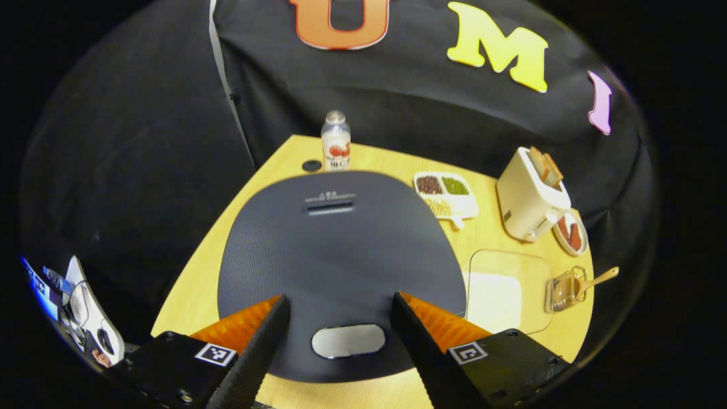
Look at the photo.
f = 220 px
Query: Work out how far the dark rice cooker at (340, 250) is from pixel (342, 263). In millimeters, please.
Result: Approximately 13 mm
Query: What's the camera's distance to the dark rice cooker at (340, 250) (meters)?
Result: Approximately 0.179 m
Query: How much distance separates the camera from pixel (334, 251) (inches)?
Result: Approximately 7.0 in
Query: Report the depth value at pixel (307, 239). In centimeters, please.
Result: Approximately 18.4 cm
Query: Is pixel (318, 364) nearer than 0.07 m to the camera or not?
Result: No
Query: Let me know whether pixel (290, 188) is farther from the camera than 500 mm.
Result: No
